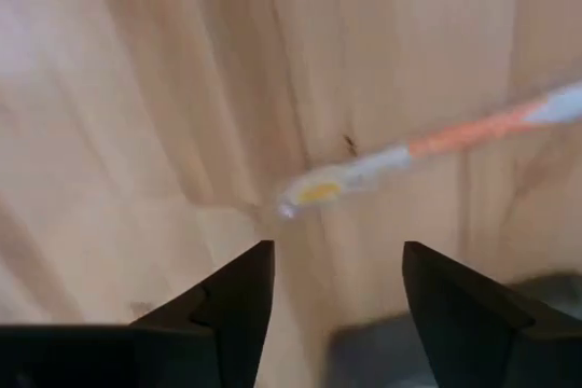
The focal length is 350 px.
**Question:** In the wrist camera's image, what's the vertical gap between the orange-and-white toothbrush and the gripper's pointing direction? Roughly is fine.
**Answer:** Shift 4 cm up to line up.

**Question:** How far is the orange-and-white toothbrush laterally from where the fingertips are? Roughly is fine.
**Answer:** It's 11 cm to the right.

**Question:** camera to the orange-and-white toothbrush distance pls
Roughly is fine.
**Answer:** I'd estimate 15 cm.

